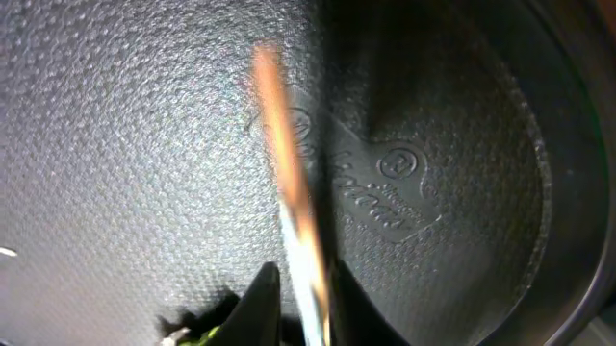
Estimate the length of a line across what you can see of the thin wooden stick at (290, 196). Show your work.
True size ≈ 1.3 cm
Edges: (278, 199), (308, 192)
Size in pixels = √((308 - 278)² + (199 - 192)²) = 31 px
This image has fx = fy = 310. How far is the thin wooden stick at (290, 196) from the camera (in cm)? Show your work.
Distance from the camera = focal length × true size / size in pixels = 310 × 1.3 / 31 = 13.0 cm
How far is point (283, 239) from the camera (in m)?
0.139
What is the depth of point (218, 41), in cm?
9.4
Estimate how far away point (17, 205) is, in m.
0.136
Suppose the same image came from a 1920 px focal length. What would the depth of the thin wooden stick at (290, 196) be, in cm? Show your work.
Distance from the camera = focal length × true size / size in pixels = 1920 × 1.3 / 31 = 80.5 cm
